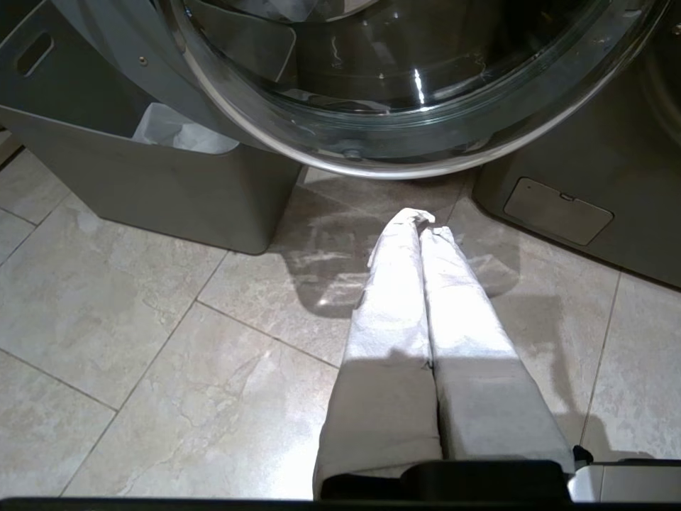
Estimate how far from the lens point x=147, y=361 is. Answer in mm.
Point x=147, y=361 sits about 780 millimeters away.
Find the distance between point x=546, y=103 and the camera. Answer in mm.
Around 362 millimeters.
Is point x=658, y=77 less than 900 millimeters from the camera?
Yes.
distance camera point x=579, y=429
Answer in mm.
I'd say 713 millimeters.
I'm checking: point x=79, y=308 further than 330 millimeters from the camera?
Yes.
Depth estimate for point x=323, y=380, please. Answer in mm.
About 759 millimeters from the camera.
